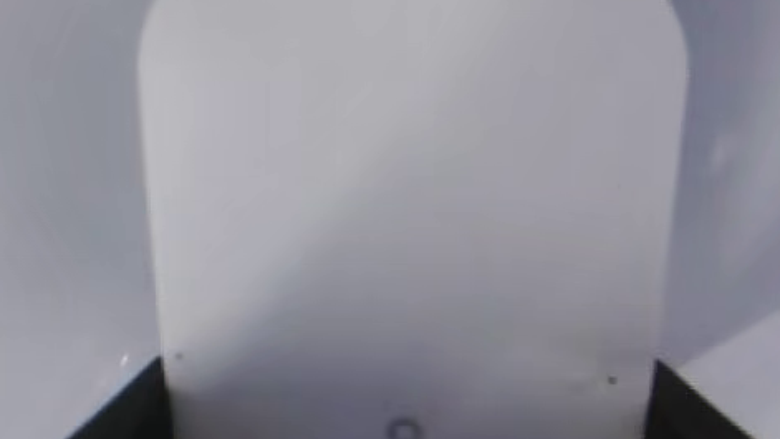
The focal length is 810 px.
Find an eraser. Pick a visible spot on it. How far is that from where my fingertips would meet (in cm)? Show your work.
Where the fingertips would meet: pixel (403, 406), depth ≈ 12.1 cm
Eraser: pixel (408, 250), depth ≈ 9.7 cm
Forward = object depth - fingertip depth = 9.7 - 12.1 = -2.4 cm
Right of the fingertips ≈ 0.1 cm
Down from the fingertips ≈ -2.4 cm
Straight-line distance = √(forward² + right² + down²) = √((-2.4)² + 0.1² + (-2.4)²) = 3.4 cm
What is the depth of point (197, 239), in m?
0.097
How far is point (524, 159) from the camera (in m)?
0.093
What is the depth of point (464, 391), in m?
0.102
